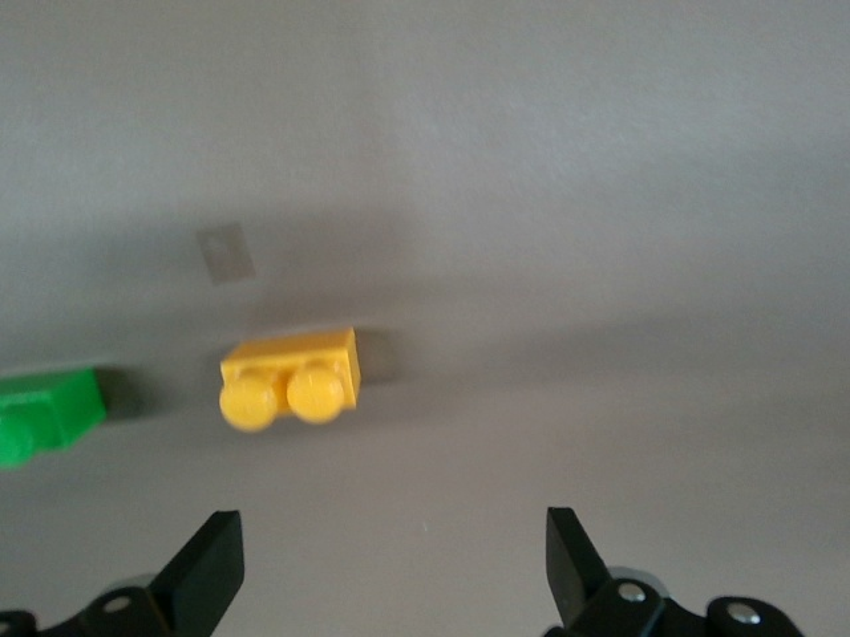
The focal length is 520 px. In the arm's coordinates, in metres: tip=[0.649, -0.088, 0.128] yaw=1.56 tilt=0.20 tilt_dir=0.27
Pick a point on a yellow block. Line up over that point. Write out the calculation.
Yellow block: at (288, 384)
Going straight down, the gripper lands at: (396, 363)
Offset right in the image ≈ -0.054 m
Offset up in the image ≈ 0.006 m, ignoring height (the point only appears below the landing spot because of the viewpoint)
Image right, in the arm's axes = (cos(yaw), sin(yaw)) = (cos(1.56), sin(1.56)) = (0.011, 1.000)
Image up, in the arm's axes = (-sin(yaw), cos(yaw)) = (-1.000, 0.011)
Move = offset right * image right + offset up * image up = -0.054 * (0.011, 1.000) + 0.006 * (-1.000, 0.011) = (-0.007, -0.054) m
Goal = tip + move = (0.649, -0.088) + (-0.007, -0.054) = (0.642, -0.142) m
Distance to move = sqrt((-0.007)^2 + (-0.054)^2) = 0.054 m
Lined up before moving (within 0.02 m)? 0.054 >= 0.02, so no
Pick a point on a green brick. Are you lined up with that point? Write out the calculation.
Green brick: at (48, 413)
Going straight down, the gripper lands at: (396, 363)
Offset right in the image ≈ -0.175 m
Offset up in the image ≈ -0.005 m
Image right, in the arm's axes = (cos(yaw), sin(yaw)) = (cos(1.56), sin(1.56)) = (0.011, 1.000)
Image up, in the arm's axes = (-sin(yaw), cos(yaw)) = (-1.000, 0.011)
Move = offset right * image right + offset up * image up = -0.175 * (0.011, 1.000) + (-0.005) * (-1.000, 0.011) = (0.003, -0.175) m
Goal = tip + move = (0.649, -0.088) + (0.003, -0.175) = (0.652, -0.263) m
Distance to move = sqrt(0.003^2 + (-0.175)^2) = 0.175 m
Lined up (within 0.02 m)? 0.175 >= 0.02, so no
